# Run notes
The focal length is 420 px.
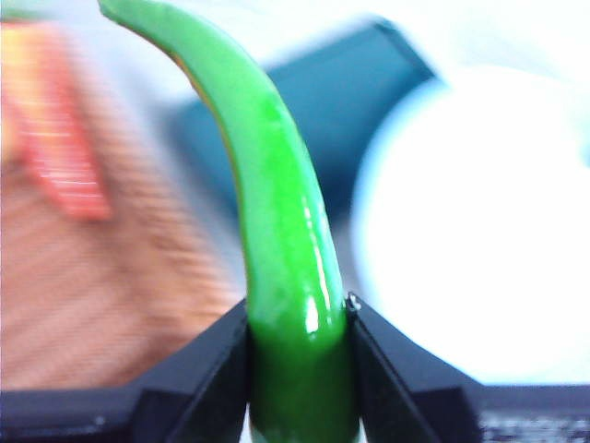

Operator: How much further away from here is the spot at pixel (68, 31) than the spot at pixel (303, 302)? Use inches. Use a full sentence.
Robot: The front-to-back separation from the spot at pixel (303, 302) back to the spot at pixel (68, 31) is 10.7 in.
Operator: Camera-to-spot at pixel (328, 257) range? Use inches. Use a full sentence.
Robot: The spot at pixel (328, 257) is at a depth of 4.4 in.
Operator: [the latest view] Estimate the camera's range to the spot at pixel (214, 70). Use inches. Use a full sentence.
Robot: The camera sees the spot at pixel (214, 70) at a depth of 4.9 in.
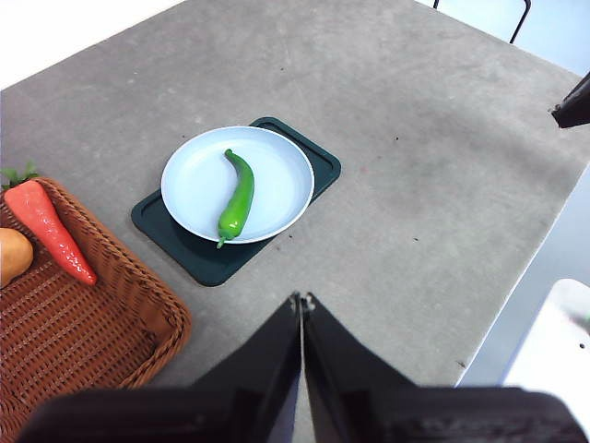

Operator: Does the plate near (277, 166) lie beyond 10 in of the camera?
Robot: Yes
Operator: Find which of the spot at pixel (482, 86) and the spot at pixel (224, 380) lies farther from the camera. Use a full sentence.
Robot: Given the spot at pixel (482, 86) and the spot at pixel (224, 380), the farther one from the lens is the spot at pixel (482, 86).
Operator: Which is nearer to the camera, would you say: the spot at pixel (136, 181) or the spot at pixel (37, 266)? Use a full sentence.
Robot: Comparing the spot at pixel (136, 181) with the spot at pixel (37, 266), the nearer to the camera is the spot at pixel (37, 266).
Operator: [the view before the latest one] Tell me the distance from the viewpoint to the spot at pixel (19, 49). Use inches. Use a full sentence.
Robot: Along the camera's viewing axis, the spot at pixel (19, 49) is 10.9 in out.
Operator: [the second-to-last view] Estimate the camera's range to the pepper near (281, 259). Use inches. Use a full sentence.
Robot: The distance from the camera to the pepper near (281, 259) comes out to 4.2 in.
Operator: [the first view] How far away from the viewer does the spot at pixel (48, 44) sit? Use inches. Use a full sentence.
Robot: The camera is separated from the spot at pixel (48, 44) by 11.3 in.
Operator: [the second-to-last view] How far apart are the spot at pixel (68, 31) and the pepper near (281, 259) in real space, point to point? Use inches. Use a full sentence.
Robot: The distance from the spot at pixel (68, 31) to the pepper near (281, 259) is 15.2 in.
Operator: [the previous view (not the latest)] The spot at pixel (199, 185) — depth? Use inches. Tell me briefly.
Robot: The spot at pixel (199, 185) sits 13.7 in from the camera.
